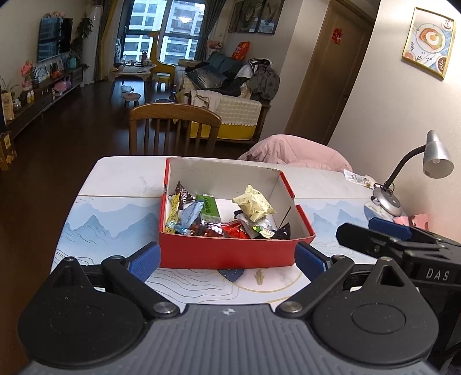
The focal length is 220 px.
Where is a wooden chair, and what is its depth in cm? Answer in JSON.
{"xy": [174, 112], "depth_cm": 97.6}
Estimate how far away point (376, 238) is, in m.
0.128
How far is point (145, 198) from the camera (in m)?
0.503
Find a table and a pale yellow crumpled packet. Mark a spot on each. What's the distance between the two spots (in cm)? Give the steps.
Table: pixel (115, 219), depth ≈ 43.0 cm
Pale yellow crumpled packet: pixel (253, 203), depth ≈ 42.7 cm
Gap in the image plane ≈ 30.4 cm
Depth gap = 43.0 - 42.7 = 0.3 cm
Distance = sqrt(gap in the image plane^2 + depth gap^2) = sqrt(30.4^2 + 0.3^2) = 30.4 cm
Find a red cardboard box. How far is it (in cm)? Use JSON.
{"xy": [227, 254], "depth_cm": 36.4}
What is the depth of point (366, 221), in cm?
65.0
